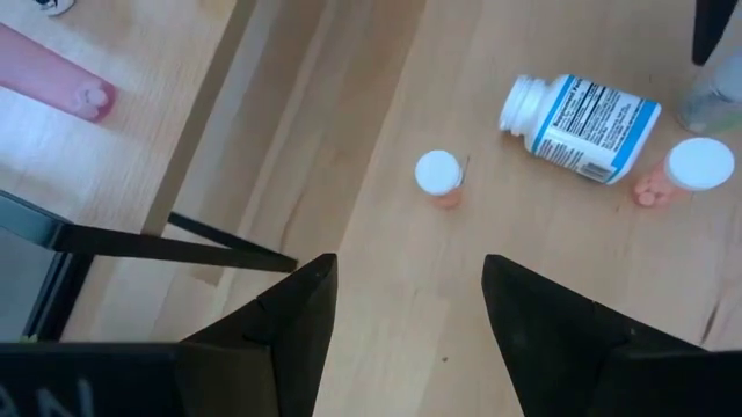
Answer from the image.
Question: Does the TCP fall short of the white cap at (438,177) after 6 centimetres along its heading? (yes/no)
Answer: Yes.

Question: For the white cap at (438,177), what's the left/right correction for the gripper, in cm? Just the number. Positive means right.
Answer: +2.7

